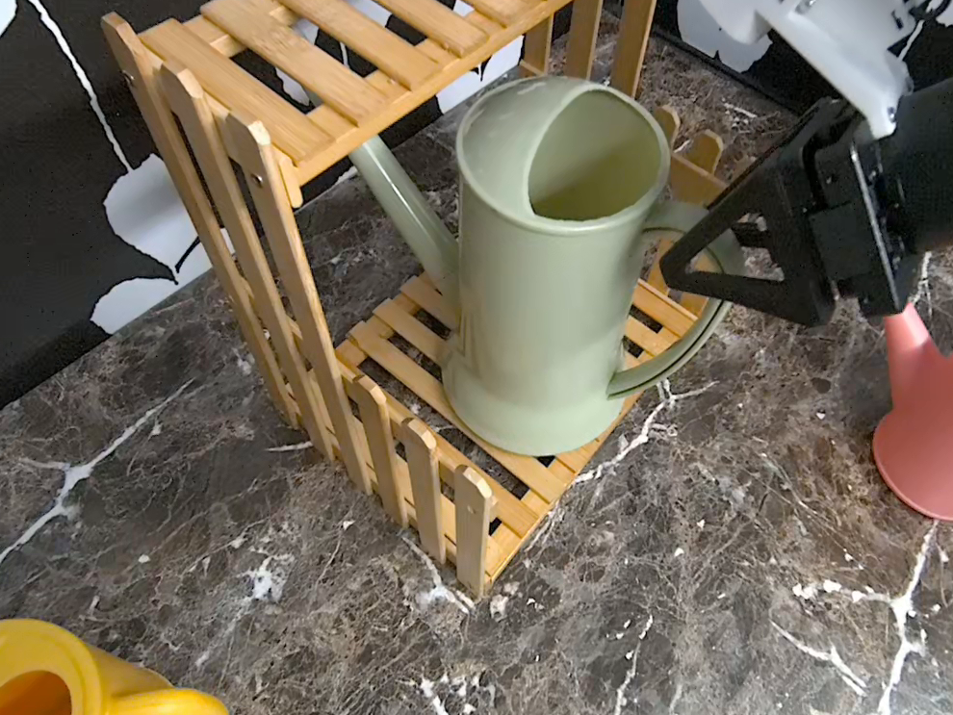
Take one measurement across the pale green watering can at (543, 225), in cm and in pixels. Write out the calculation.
Real size ≈ 21.5 cm
Opposite edges: (489, 91), (618, 410)
Apparent size = √((618 − 489)² + (410 − 91)²) = 344 px
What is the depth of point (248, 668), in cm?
41.4
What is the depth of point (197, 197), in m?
0.316
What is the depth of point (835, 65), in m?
0.251
